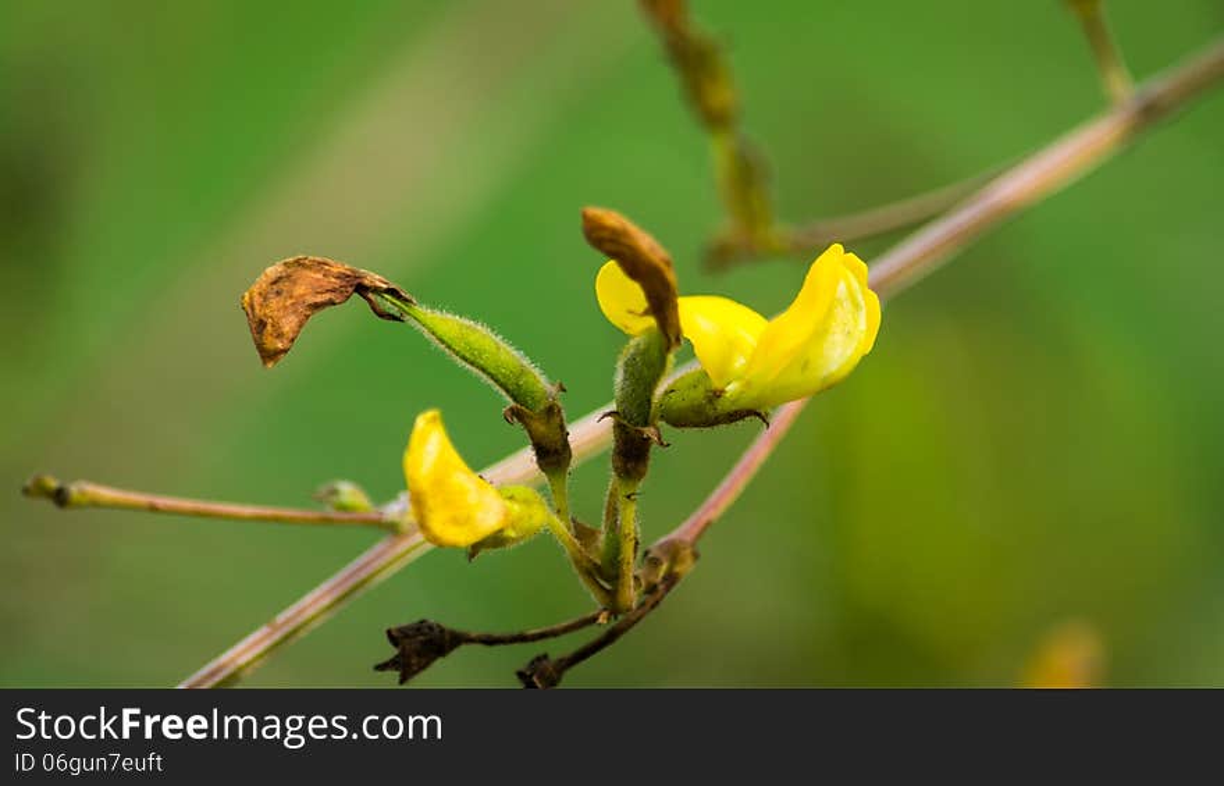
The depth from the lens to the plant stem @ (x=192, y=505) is 0.124 meters.
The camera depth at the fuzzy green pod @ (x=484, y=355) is 0.115 meters.
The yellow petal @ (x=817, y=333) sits 0.113 meters from the camera.
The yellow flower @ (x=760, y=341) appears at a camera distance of 0.114 meters.
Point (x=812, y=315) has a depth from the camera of 0.113 meters.
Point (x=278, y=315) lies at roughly 0.115 meters from the camera.
